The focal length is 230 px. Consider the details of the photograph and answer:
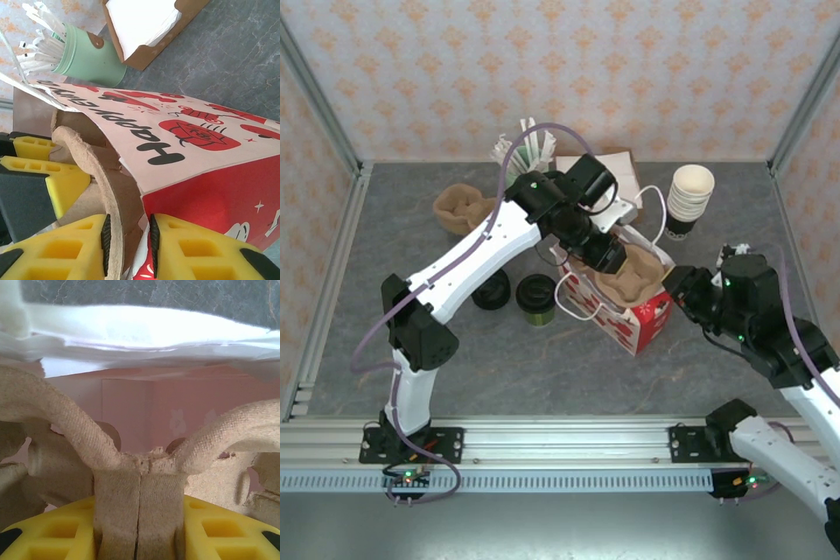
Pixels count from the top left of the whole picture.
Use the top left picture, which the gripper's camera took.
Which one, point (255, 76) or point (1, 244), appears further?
point (255, 76)

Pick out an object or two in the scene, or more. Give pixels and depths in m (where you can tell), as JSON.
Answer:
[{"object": "paper bag", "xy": [203, 146]}, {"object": "cup carrier", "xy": [86, 169], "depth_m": 0.124}]

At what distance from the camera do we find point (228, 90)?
351 mm

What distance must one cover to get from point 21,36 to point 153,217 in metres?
0.730

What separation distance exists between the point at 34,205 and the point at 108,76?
16.67 inches

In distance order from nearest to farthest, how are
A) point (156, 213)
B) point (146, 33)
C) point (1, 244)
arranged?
point (156, 213)
point (1, 244)
point (146, 33)

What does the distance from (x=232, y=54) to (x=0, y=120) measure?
84.8 cm

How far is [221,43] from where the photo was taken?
36.6cm

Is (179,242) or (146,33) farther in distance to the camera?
(146,33)

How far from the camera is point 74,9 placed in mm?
599

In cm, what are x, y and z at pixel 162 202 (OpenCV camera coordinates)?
(0.9, 2.5, 9.2)

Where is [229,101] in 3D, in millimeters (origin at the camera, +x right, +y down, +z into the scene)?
(135, -59, 349)

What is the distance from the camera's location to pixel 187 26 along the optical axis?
1.371 ft

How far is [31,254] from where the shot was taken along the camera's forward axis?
0.197 ft

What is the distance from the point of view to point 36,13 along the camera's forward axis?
1.483 feet

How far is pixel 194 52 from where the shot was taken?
15.85 inches

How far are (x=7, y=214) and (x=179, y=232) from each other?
12.8 centimetres

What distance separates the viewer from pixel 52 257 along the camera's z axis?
69mm
